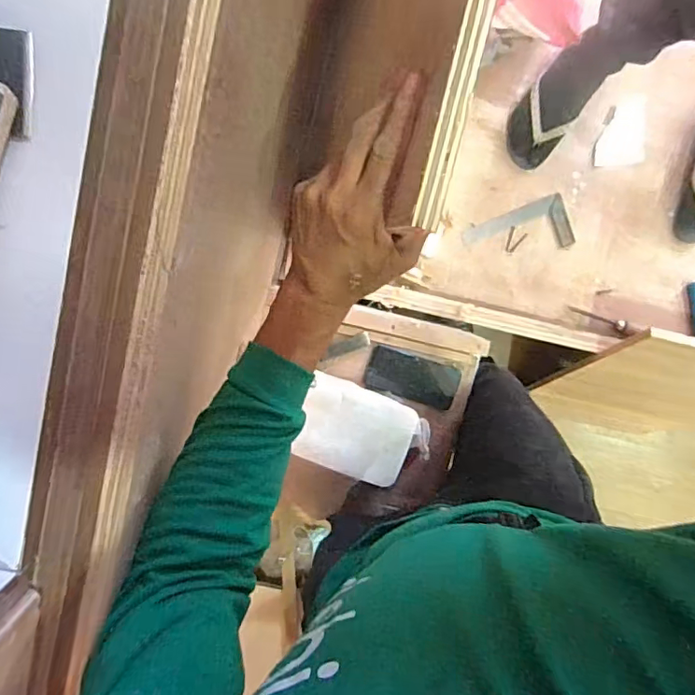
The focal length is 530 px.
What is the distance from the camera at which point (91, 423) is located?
0.33 meters

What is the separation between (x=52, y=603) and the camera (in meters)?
0.33

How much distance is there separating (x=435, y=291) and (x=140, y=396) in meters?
0.75

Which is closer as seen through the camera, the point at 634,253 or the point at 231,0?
the point at 231,0

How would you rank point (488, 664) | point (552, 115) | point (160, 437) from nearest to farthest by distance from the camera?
1. point (488, 664)
2. point (160, 437)
3. point (552, 115)

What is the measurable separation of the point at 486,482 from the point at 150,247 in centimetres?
57.3

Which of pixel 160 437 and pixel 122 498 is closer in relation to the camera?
pixel 122 498

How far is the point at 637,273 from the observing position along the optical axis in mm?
1042

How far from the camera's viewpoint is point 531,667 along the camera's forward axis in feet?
0.70

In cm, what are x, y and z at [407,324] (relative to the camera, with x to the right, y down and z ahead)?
(10.2, -3.9, 89.0)

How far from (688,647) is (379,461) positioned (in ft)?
2.13

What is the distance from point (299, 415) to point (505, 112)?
84.9cm

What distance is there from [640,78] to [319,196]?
92.5 centimetres

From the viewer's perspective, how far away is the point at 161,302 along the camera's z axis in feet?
1.10

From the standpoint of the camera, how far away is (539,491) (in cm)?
67.1

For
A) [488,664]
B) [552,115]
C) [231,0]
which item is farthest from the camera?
[552,115]

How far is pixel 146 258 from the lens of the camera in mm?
329

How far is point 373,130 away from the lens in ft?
1.18

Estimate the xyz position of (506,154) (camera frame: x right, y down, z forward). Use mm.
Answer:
(306, -371, 1011)

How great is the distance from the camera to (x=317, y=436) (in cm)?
79.1

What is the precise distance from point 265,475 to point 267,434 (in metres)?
0.03

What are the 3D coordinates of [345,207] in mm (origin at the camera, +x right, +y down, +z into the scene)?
(-2, -96, 362)

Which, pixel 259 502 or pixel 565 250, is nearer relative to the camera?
pixel 259 502
